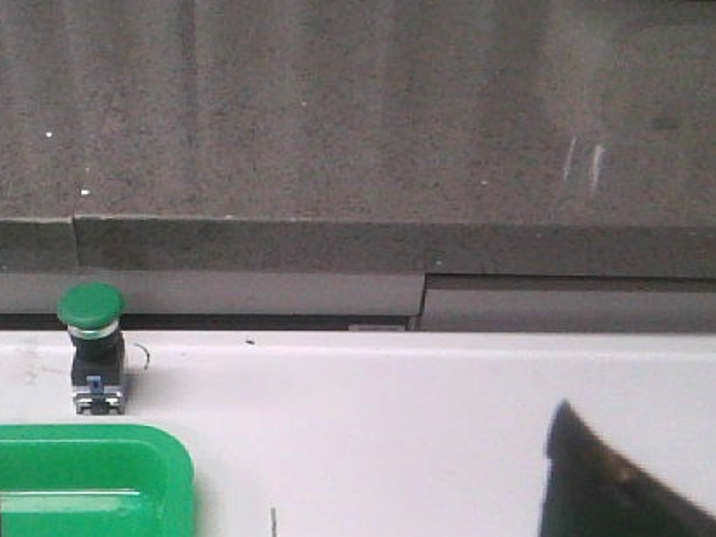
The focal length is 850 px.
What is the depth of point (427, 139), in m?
0.61
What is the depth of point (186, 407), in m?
0.53
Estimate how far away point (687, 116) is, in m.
0.65
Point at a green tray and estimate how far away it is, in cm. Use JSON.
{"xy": [96, 496], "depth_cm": 46.9}
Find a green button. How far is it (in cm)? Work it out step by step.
Position in the image: (91, 305)
Edge pixels: (58, 306), (122, 306)
Span in the image = 122 - 58 = 64 px
Actual span ≈ 3.6 cm
Distance = focal length * actual span / span in the image = 850 * 3.6 / 64 = 47.8 cm
